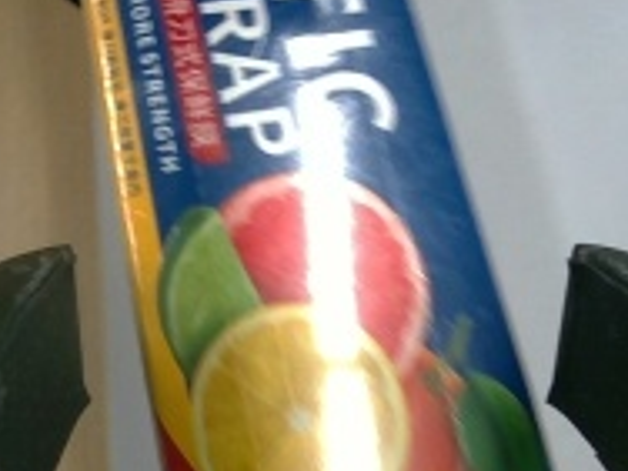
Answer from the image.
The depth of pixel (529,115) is two hundred thirty millimetres.
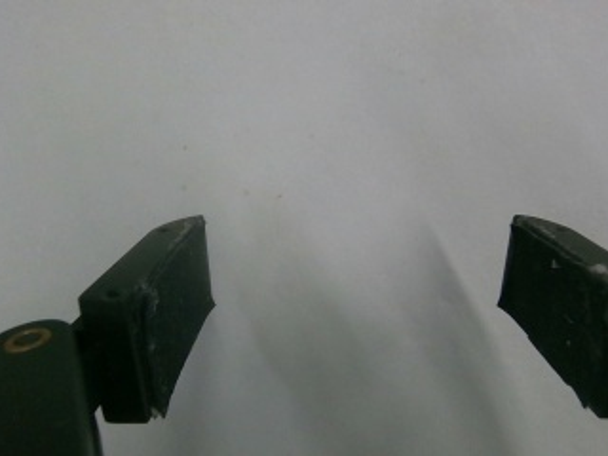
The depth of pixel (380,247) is one hundred twenty-five millimetres.
